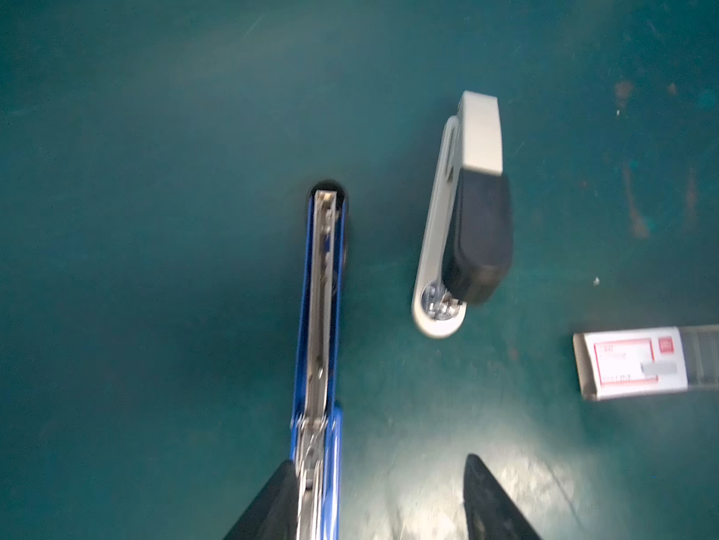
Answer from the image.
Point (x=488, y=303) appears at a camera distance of 21.3 centimeters.
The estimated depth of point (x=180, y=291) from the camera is 21.9 centimeters.
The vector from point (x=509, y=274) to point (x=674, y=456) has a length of 16.2 centimeters.
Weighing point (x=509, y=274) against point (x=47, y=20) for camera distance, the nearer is point (x=509, y=274).
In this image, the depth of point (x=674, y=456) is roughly 18.6 centimeters.
